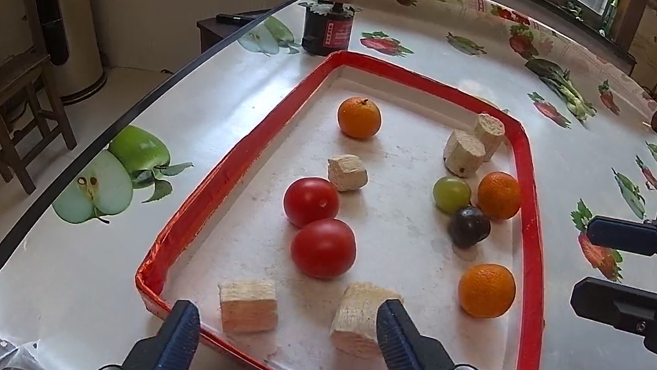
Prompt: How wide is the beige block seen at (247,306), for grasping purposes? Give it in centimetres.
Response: around 2.7 cm

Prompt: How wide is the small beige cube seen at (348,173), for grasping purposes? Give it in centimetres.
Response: around 2.6 cm

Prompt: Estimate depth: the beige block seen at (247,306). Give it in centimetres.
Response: around 15.5 cm

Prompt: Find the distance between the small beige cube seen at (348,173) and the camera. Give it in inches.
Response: around 8.4 in

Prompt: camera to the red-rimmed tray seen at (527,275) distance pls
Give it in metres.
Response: around 0.179 m

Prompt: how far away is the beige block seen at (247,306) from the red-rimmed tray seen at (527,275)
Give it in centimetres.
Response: around 17.5 cm

